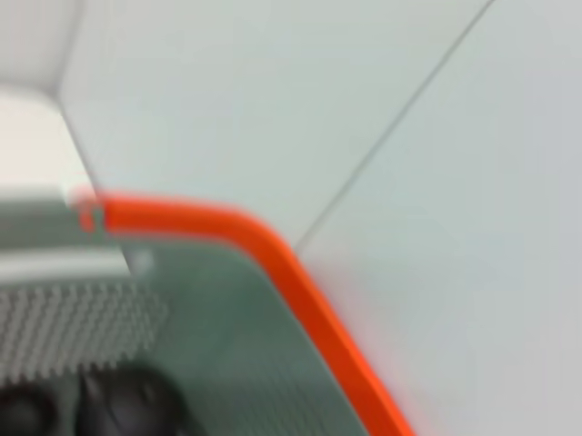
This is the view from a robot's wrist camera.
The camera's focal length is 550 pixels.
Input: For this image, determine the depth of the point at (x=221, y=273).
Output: 40.9cm
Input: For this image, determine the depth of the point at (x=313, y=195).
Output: 41.6cm
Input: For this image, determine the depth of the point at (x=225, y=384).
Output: 43.4cm
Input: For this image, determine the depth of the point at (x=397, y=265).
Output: 36.5cm
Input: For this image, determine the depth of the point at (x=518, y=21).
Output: 30.6cm
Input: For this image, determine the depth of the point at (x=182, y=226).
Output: 37.7cm
